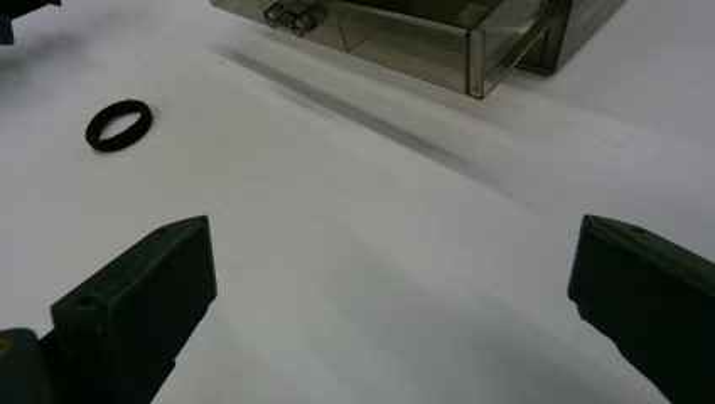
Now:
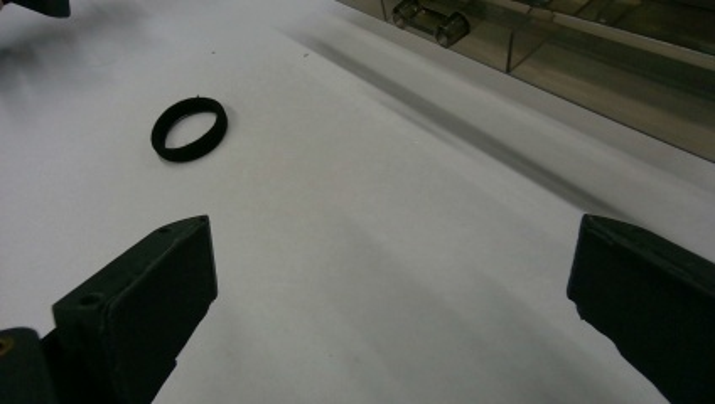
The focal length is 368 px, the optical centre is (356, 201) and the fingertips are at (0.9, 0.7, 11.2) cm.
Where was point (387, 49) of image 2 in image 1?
[286, 52]
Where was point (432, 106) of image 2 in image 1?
[315, 90]
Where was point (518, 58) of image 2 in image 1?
[356, 41]
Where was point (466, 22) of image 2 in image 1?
[312, 17]
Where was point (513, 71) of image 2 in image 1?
[352, 51]
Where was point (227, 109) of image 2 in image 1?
[152, 108]
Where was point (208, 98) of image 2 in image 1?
[135, 100]
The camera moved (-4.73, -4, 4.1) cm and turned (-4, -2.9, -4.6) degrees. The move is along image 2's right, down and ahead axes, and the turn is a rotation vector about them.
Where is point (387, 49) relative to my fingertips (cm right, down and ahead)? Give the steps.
Match in image 1: (286, 52)
Lens distortion: small
Without the rotation = (286, 52) rotated by (4, 2.9, 4.6) degrees = (317, 18)
Parallax in x = 317 - 387 = -70 px
Pixels from centre = 317 - 356 = -39 px
Depth = (focal length * move right - pixels from centre * move ahead) / parallax = (368 * (-4.73) - (-39) * 4.1) / (-70) = (-1740.64 - (-159.9)) / (-70) = -1580.74 / (-70) = 22.6 cm
Right of the camera = (x - centre x) * depth / focal length = (387 - 356) * 22.6 / 368 = 1.9 cm
Down from the camera = (y - centre y) * depth / focal length = (49 - 201) * 22.6 / 368 = -9.3 cm
Offset = (right, down, depth) - fingertips = (1.9, -9.3, 22.6) - (0.9, 0.7, 11.2) = (1.0, -10.0, 11.4) cm
Between the fingers? no
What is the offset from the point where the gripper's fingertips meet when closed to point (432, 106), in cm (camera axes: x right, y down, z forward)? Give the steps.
Match in image 1: (315, 90)
Lens distortion: small
Without the rotation = (315, 90) rotated by (4, 2.9, 4.6) degrees = (343, 60)
Parallax in x = 343 - 432 = -89 px
Pixels from centre = 343 - 356 = -13 px
Depth = (focal length * move right - pixels from centre * move ahead) / parallax = (368 * (-4.73) - (-13) * 4.1) / (-89) = (-1740.64 - (-53.3)) / (-89) = -1687.34 / (-89) = 19.0 cm
Right of the camera = (x - centre x) * depth / focal length = (432 - 356) * 19.0 / 368 = 3.9 cm
Down from the camera = (y - centre y) * depth / focal length = (106 - 201) * 19.0 / 368 = -4.9 cm
Offset = (right, down, depth) - fingertips = (3.9, -4.9, 19.0) - (0.9, 0.7, 11.2) = (3.0, -5.6, 7.8) cm
Between the fingers? no
